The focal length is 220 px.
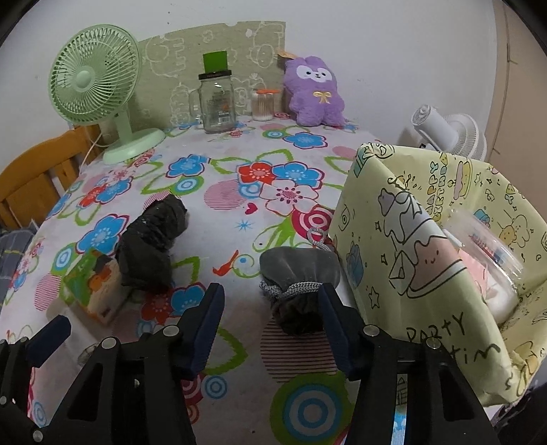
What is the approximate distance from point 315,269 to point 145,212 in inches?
5.87

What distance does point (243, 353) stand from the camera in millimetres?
127

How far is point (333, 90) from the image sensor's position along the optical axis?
0.45 metres

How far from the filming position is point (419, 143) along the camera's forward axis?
0.71 meters

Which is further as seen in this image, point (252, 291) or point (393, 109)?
point (393, 109)

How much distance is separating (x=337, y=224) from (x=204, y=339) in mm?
126

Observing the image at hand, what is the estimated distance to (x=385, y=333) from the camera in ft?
0.23

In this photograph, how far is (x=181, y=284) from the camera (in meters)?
0.17

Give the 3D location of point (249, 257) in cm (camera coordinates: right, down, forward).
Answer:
(-2.1, 3.0, 19.0)

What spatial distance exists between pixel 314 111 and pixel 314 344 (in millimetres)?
463

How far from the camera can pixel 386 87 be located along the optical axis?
1.819 ft

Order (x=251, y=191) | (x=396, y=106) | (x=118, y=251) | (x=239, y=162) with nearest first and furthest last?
1. (x=118, y=251)
2. (x=251, y=191)
3. (x=239, y=162)
4. (x=396, y=106)

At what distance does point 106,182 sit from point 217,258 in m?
0.31

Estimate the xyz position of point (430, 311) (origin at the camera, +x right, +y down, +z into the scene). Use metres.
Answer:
(0.062, 0.034, 0.065)

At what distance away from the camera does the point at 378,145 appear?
0.13 metres

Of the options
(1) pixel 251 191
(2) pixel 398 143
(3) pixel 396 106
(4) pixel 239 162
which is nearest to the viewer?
(1) pixel 251 191

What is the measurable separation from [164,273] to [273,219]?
120mm

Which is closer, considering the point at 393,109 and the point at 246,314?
the point at 246,314

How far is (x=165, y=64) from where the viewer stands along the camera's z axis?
1.362 feet

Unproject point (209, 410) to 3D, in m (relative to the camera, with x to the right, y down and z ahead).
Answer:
(-0.040, 0.117, 0.095)

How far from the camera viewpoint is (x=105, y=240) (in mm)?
207

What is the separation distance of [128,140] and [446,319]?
1.941 ft

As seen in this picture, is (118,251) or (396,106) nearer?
(118,251)
